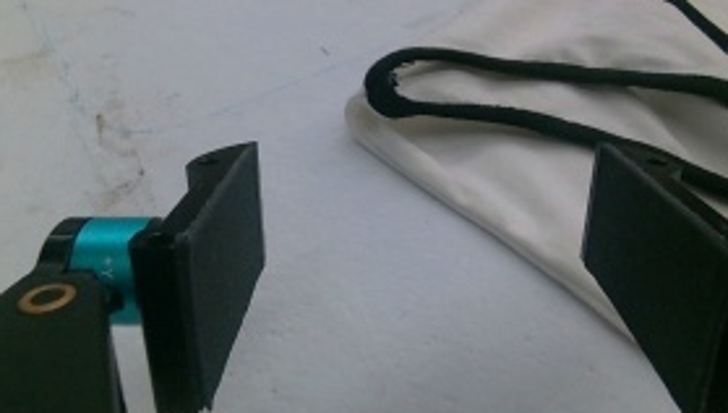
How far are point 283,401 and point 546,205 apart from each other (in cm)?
9.1

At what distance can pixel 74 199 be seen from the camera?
171 millimetres

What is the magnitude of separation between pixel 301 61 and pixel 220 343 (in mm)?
156

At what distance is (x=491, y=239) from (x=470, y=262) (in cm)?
1.1

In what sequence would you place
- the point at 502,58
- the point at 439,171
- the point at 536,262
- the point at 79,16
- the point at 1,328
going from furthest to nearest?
the point at 79,16 > the point at 502,58 > the point at 439,171 > the point at 536,262 > the point at 1,328

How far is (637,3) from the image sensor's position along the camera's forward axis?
0.232 meters

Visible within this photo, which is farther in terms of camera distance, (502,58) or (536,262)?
(502,58)

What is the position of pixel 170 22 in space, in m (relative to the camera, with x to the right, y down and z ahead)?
(-0.084, -0.080, 0.244)

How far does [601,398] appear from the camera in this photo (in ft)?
0.410

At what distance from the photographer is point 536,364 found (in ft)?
0.429

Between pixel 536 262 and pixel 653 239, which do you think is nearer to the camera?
pixel 653 239

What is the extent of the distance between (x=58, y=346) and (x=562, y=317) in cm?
11.3

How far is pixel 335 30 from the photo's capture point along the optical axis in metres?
0.235

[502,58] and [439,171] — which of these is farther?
[502,58]

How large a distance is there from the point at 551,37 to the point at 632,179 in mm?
139

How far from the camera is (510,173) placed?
0.174 m

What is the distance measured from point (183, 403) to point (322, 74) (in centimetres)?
15.7

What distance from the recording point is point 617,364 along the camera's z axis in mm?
130

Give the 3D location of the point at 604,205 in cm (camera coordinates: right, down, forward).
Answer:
(4.5, 0.0, 10.4)

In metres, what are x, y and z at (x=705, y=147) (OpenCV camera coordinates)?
(0.108, -0.019, 0.175)

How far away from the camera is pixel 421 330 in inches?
5.44

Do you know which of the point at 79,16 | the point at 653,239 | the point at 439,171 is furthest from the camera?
the point at 79,16

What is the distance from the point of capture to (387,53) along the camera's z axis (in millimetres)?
222
